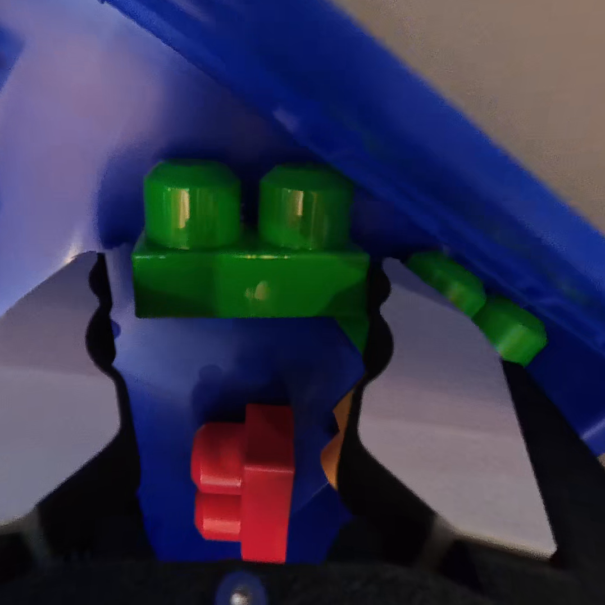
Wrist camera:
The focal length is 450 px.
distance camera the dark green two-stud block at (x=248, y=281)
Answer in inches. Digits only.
4.5

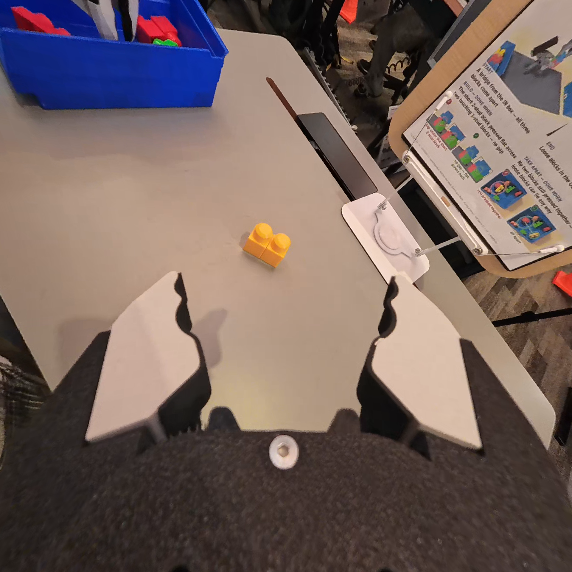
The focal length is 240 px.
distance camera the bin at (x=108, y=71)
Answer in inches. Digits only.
13.4

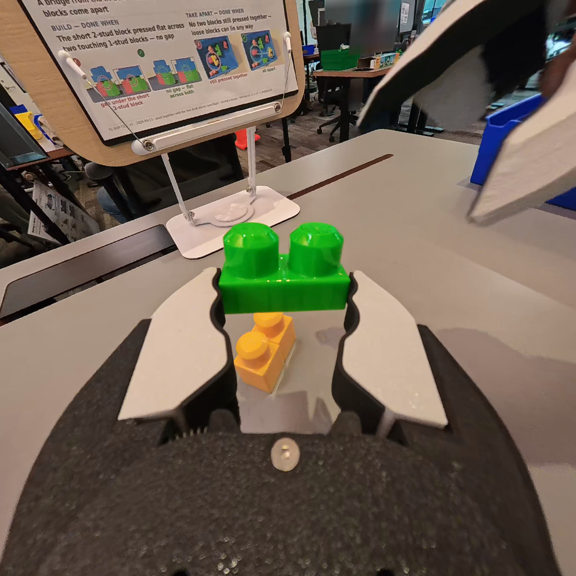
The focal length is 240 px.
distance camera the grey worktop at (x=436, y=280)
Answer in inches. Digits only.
11.6

